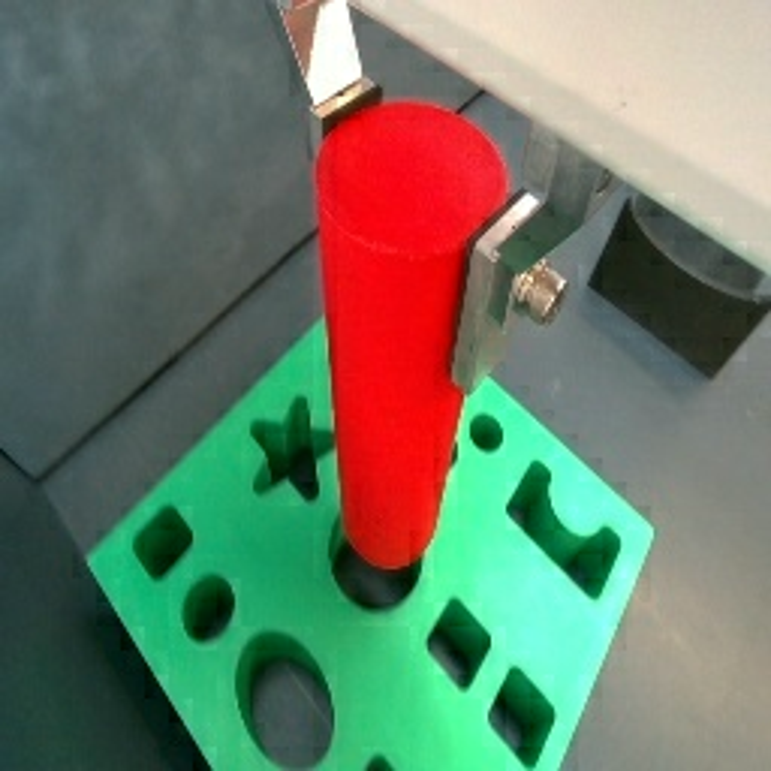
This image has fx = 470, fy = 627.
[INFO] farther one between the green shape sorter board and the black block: The black block.
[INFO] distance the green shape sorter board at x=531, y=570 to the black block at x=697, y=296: 238 millimetres.
